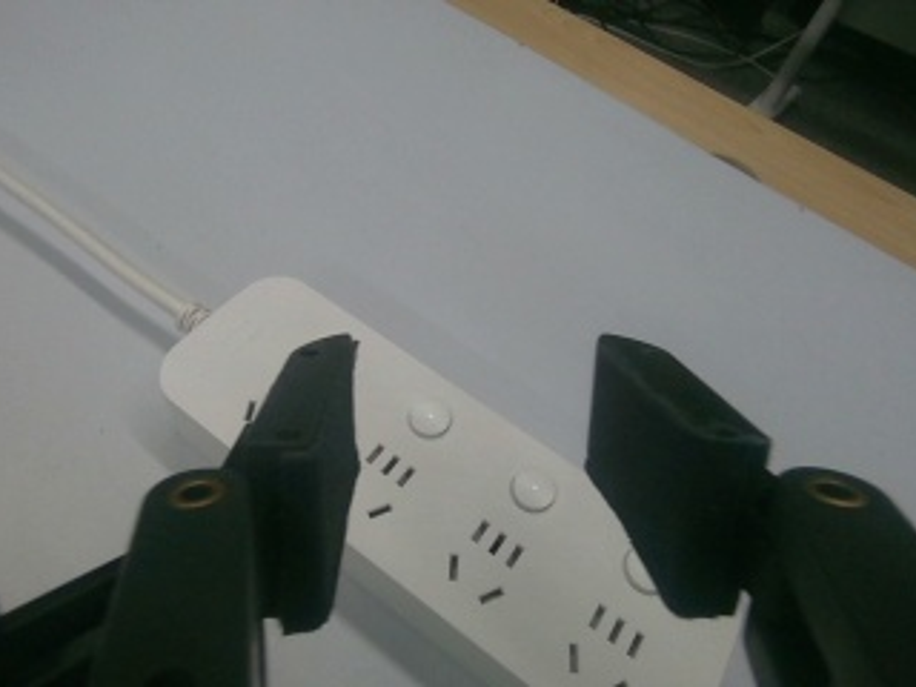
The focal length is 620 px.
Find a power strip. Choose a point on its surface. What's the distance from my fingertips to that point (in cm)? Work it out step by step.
Where the fingertips would meet: pixel (454, 391), depth ≈ 11.2 cm
Power strip: pixel (488, 548), depth ≈ 19.0 cm
Ahead = object depth − fingertip depth = 19.0 − 11.2 = 7.8 cm
Right of the fingertips ≈ 1.7 cm
Down from the fingertips ≈ 5.4 cm
Total distance = √(ahead² + right² + down²) = √(7.8² + 1.7² + 5.4²) = 9.6 cm
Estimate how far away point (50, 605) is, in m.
0.06
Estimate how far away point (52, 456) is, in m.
0.22
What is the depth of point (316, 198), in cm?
30.1
